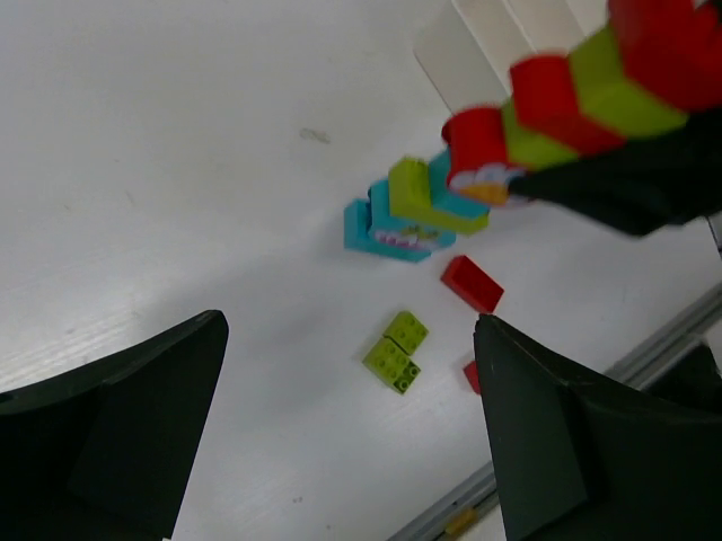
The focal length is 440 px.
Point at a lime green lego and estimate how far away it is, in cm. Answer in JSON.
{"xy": [617, 102], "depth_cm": 17.4}
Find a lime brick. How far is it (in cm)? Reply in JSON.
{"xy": [535, 151], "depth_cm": 20.3}
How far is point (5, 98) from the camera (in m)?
0.333
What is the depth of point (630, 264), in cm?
59.0
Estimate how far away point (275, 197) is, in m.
0.408
